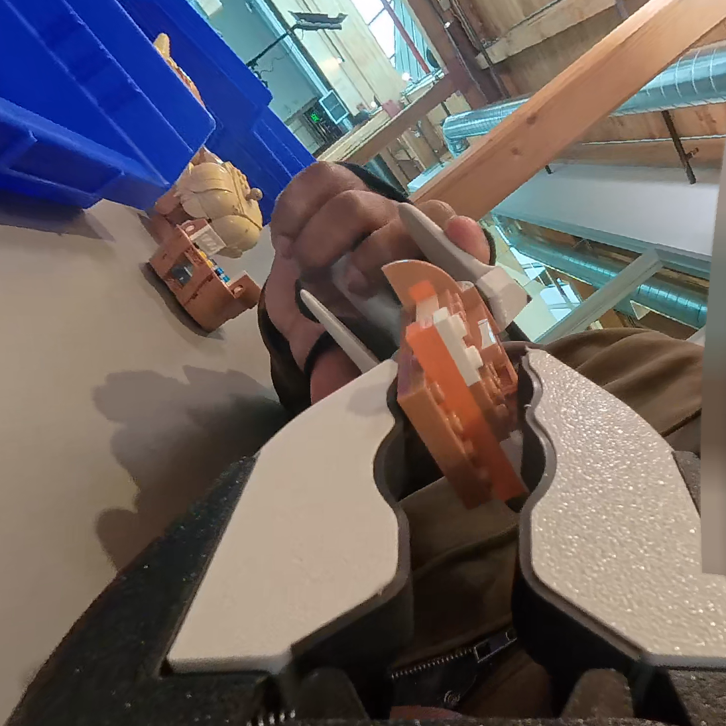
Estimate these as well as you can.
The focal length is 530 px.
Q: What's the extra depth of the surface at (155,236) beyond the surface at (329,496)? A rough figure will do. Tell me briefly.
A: The surface at (155,236) is farther by 40cm.
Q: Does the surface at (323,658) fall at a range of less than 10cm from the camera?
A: yes
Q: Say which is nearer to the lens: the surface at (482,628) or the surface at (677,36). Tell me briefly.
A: the surface at (482,628)
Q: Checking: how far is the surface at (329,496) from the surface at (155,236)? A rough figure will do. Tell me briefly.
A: It's about 44cm.
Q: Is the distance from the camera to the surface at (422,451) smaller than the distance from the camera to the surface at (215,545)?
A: no
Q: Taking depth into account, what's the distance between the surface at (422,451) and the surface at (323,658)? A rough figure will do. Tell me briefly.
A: Around 26cm, point to point.
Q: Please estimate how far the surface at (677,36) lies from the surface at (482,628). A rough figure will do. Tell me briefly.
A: 213cm or so.
